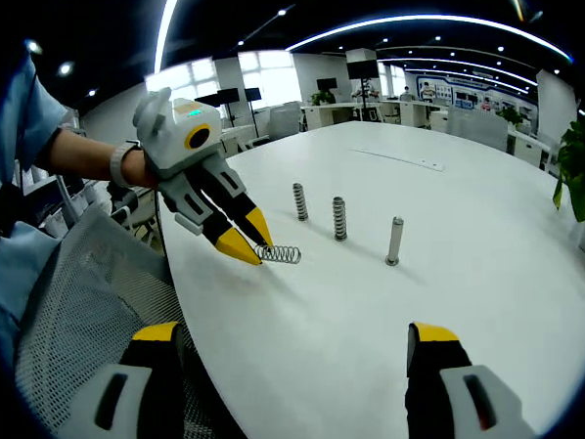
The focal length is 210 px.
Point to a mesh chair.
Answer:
(87, 311)

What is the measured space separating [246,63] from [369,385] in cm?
558.4

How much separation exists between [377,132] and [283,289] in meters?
0.861

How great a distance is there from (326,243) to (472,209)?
28.1 centimetres

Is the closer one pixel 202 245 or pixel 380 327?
pixel 380 327

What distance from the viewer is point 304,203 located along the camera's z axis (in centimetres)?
31.4

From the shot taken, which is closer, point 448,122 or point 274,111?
point 448,122

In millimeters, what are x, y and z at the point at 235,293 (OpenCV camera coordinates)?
(-67, 86, 223)

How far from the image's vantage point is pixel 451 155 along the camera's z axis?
49.0 centimetres

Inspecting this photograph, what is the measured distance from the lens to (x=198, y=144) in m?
0.171

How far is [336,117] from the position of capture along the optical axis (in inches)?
147.43

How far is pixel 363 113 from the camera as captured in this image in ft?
11.087

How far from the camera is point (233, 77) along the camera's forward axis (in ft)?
12.659

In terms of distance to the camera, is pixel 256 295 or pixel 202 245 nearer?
pixel 256 295

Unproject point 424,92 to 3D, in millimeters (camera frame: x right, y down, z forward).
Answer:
(4475, -4482, 5036)

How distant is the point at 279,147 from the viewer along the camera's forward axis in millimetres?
807

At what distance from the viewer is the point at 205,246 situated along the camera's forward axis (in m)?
0.313

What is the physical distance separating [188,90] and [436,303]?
5.061m
